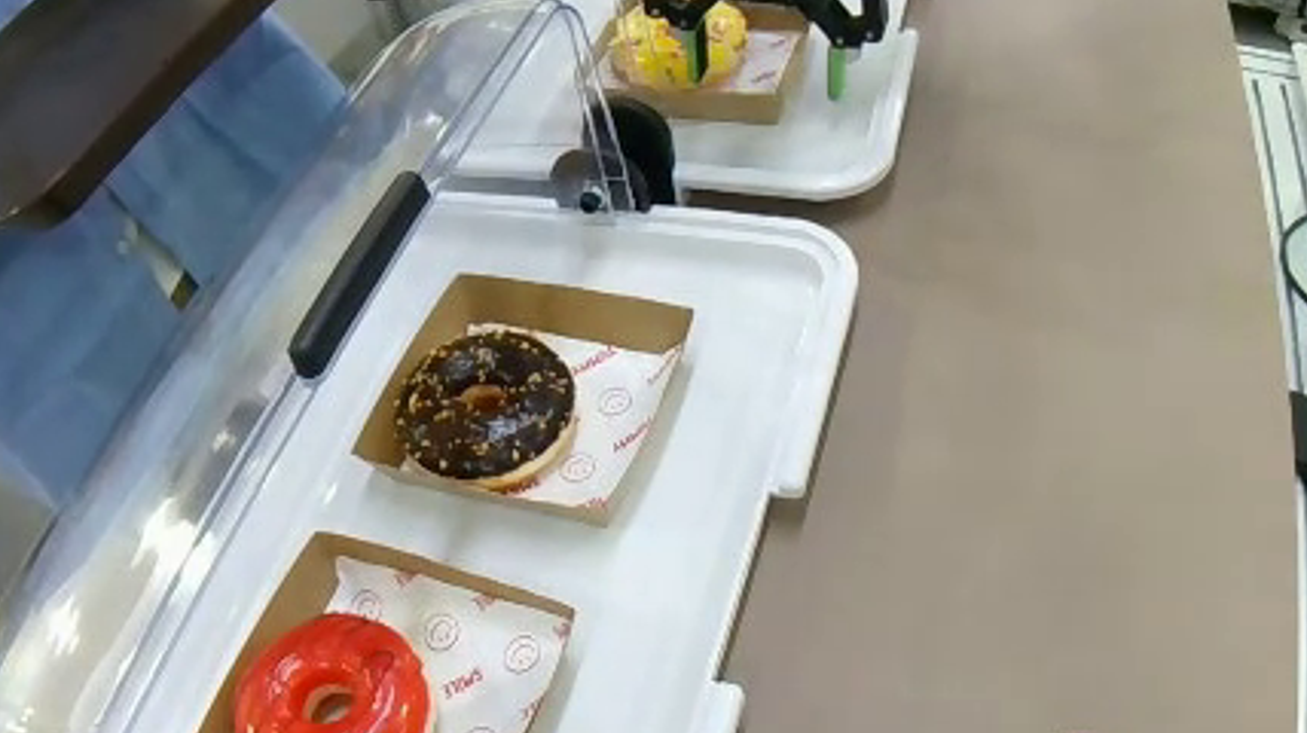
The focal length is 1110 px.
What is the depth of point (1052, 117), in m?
0.676
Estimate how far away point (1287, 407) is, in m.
0.522
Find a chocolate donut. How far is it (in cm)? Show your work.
Pixel: (484, 416)
Edges: (398, 410), (572, 410)
Span in pixels = 572 - 398 = 174 px
Real span: about 8.9 cm
Depth = focal length * real span / span in pixels = 1110 * 8.9 / 174 = 56.8 cm
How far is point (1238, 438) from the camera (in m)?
0.514
